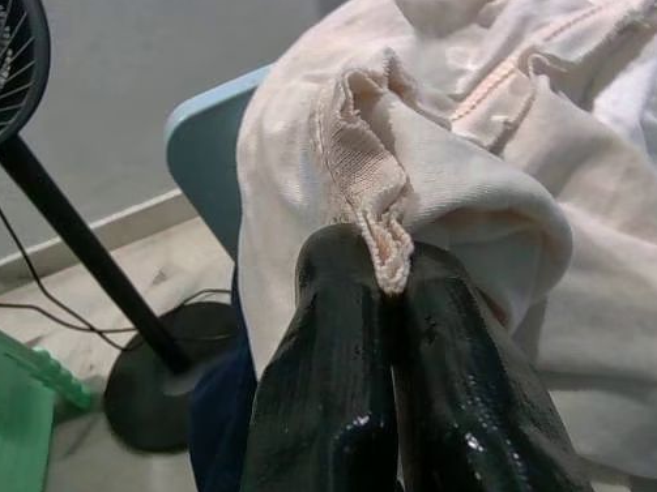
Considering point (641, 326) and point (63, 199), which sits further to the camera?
point (63, 199)

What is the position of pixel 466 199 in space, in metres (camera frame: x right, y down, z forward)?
(0.023, -0.008, 0.086)

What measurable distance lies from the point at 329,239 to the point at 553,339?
0.068 meters

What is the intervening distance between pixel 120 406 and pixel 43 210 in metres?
0.410

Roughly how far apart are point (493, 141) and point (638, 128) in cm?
6.3

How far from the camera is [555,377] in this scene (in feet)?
0.396

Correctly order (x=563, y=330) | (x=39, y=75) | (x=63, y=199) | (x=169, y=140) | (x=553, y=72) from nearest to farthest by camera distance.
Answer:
1. (x=563, y=330)
2. (x=553, y=72)
3. (x=169, y=140)
4. (x=39, y=75)
5. (x=63, y=199)

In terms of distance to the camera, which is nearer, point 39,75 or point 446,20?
point 446,20

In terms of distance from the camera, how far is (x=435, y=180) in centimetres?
8.8

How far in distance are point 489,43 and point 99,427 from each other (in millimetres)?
1007

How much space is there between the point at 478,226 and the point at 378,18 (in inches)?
4.47

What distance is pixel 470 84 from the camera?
15.9cm

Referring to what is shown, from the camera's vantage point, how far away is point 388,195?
88 mm

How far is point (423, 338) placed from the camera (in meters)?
0.066

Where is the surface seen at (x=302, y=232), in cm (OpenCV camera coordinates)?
(-0.6, -0.3, 11.7)

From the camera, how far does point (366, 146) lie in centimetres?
9.5

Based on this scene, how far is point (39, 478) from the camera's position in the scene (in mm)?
822

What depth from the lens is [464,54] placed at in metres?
0.176

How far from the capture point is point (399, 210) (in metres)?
0.086

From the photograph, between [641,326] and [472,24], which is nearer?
[641,326]

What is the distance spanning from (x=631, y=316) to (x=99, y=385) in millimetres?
1072

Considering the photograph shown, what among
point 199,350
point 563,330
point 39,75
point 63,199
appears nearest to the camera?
point 563,330

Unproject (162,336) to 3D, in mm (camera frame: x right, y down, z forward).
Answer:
(-285, 154, 913)
